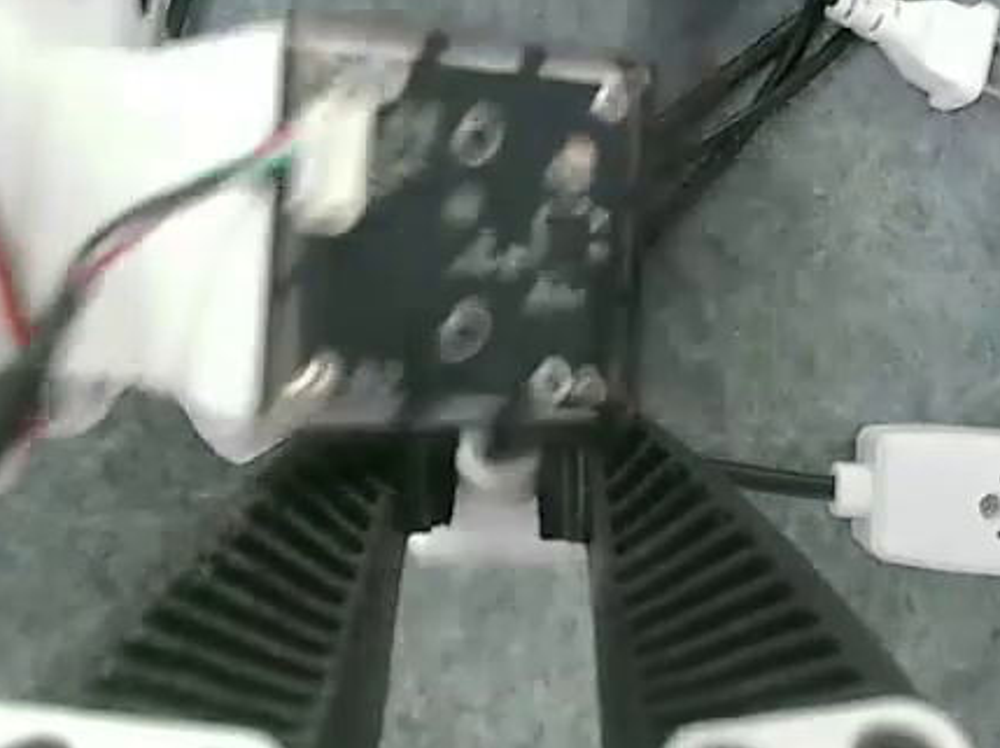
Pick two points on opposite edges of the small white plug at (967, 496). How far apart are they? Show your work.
Physical size ~ 3.1 cm
Edges: (962, 573), (973, 429)
Size in pixels = sqrt((973 - 962)**2 + (573 - 429)**2) = 144 px
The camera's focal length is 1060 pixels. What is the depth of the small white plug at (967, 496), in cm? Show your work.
Distance = focal length * physical size / size in pixels = 1060 * 3.1 / 144 = 22.8 cm
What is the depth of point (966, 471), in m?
0.231
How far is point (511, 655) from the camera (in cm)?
23.4
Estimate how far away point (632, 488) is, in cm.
11.0
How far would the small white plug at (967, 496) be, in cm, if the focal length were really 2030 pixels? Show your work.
Distance = focal length * physical size / size in pixels = 2030 * 3.1 / 144 = 43.7 cm
